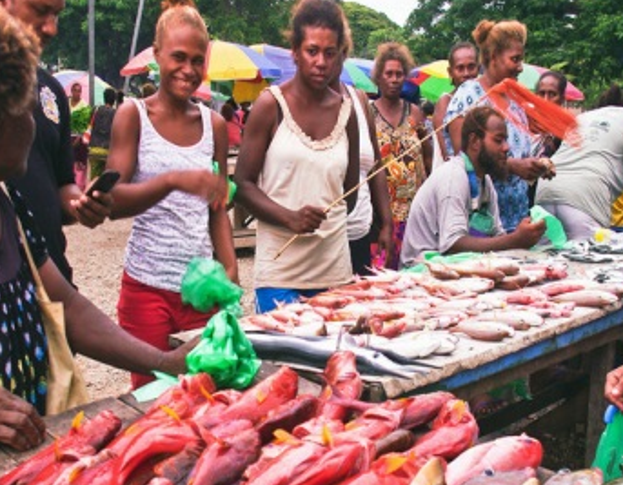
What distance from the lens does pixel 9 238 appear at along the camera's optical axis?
7.71 feet

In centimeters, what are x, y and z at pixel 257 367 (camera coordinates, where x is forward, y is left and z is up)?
(264, 17, -40)

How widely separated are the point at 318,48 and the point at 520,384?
2.23 meters

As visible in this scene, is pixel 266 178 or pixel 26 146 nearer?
pixel 26 146

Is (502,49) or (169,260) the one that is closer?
(169,260)

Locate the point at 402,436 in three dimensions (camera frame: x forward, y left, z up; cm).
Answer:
(200, -22, -47)

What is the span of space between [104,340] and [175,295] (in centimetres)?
118

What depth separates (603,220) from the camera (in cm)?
662

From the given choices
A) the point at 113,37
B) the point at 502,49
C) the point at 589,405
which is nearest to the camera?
the point at 589,405

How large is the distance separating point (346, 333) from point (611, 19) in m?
21.0

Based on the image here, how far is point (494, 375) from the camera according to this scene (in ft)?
11.3

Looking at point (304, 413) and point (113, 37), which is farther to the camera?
point (113, 37)

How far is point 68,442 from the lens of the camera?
6.69 feet

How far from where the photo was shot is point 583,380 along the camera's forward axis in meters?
5.52

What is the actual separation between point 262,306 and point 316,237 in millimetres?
487

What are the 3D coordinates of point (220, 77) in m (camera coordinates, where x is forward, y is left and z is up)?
(15.79, 1.69, 3.06)

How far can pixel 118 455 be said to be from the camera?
76.1 inches

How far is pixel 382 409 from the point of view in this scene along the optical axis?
217 cm

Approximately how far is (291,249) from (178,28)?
122 centimetres

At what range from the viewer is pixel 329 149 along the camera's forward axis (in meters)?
4.34

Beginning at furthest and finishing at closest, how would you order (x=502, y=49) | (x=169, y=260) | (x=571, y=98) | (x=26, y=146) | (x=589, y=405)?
(x=571, y=98) > (x=502, y=49) > (x=589, y=405) > (x=169, y=260) > (x=26, y=146)

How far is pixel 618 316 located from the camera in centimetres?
445

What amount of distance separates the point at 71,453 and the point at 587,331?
9.52 feet
